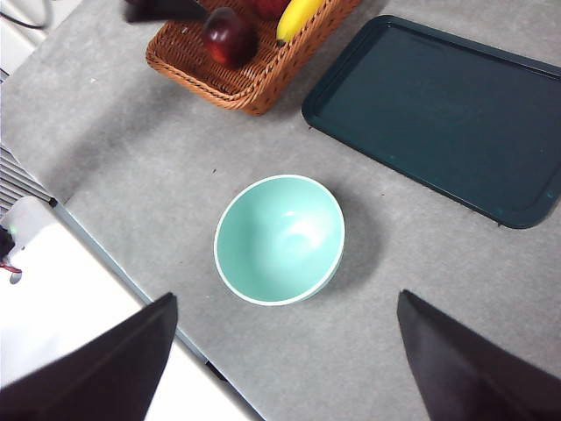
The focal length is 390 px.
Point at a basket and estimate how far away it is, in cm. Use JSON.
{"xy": [244, 74], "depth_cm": 50.0}
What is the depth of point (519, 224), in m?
0.329
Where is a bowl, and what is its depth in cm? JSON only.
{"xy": [280, 239], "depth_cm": 39.8}
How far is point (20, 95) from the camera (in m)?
0.656
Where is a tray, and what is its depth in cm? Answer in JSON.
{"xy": [437, 114], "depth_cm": 39.7}
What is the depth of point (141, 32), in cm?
61.8
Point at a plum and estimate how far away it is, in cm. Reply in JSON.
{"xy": [230, 38], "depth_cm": 46.2}
